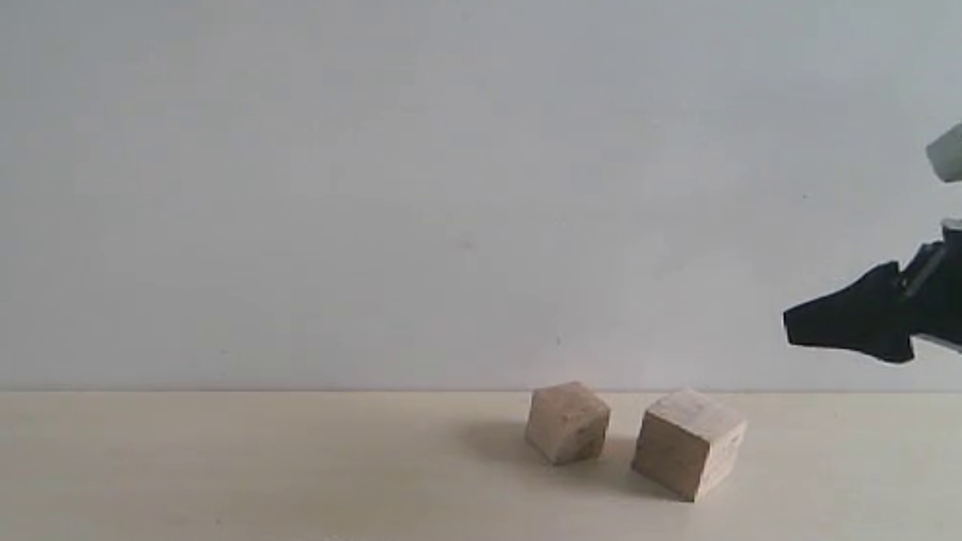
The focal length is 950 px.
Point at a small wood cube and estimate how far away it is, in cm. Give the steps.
Location: (691, 435)
Opposite edges: (644, 419), (732, 467)
Apparent size = sqrt((732 - 644)**2 + (467 - 419)**2) = 100 px
Physical size ~ 7.2 cm
Distance from the camera = focal length * physical size / apparent size = 950 * 7.2 / 100 = 68.4 cm
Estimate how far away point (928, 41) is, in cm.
62.3
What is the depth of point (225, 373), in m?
0.722
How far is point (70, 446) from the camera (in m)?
0.658
